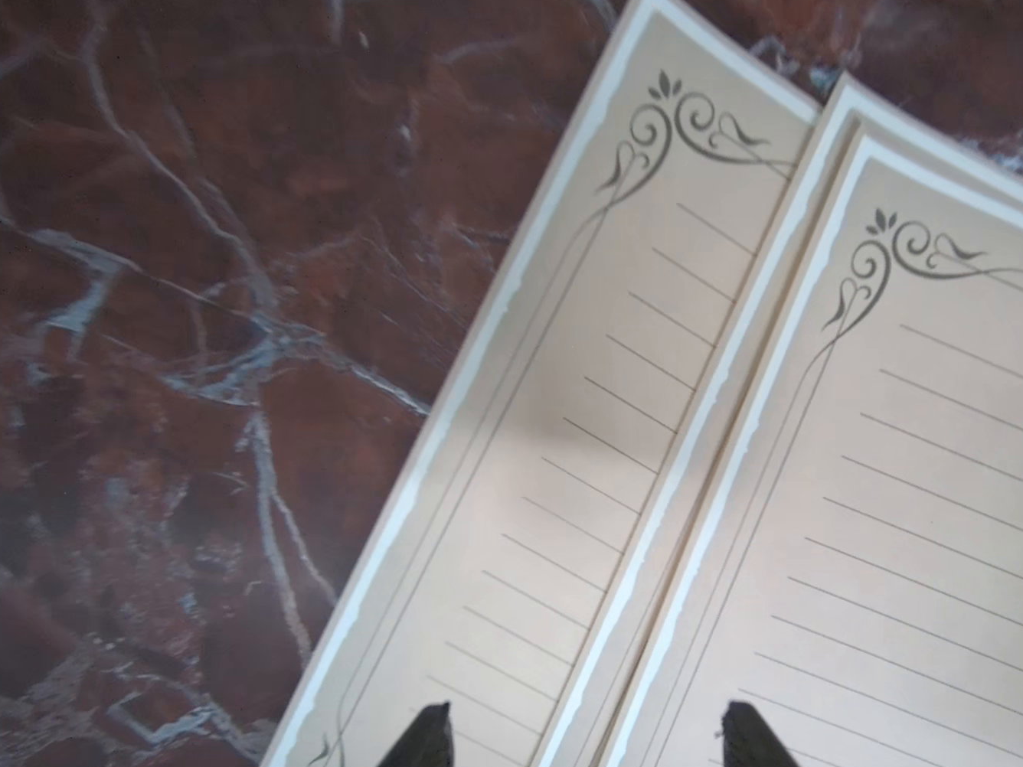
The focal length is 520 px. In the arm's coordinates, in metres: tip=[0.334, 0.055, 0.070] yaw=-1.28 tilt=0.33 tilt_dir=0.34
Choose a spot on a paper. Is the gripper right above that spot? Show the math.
Paper: at (996, 577)
Where the gripper would land: (591, 594)
Offset right in the image ≈ 0.117 m
Offset up in the image ≈ 0.006 m
Image right, in the arm's axes = (cos(yaw), sin(yaw)) = (cos(-1.28), sin(-1.28)) = (0.287, -0.958)
Image up, in the arm's axes = (-sin(yaw), cos(yaw)) = (0.958, 0.287)
Move = offset right × image right + offset up × image up = 0.117 × (0.287, -0.958) + 0.006 × (0.958, 0.287) = (0.039, -0.110) m
Goal = tip + move = (0.334, 0.055) + (0.039, -0.110) = (0.373, -0.055) m
Length of the move = √(0.039² + (-0.110)²) = 0.117 m
Lined up (within 0.02 m)? 0.117 ≥ 0.02, so no
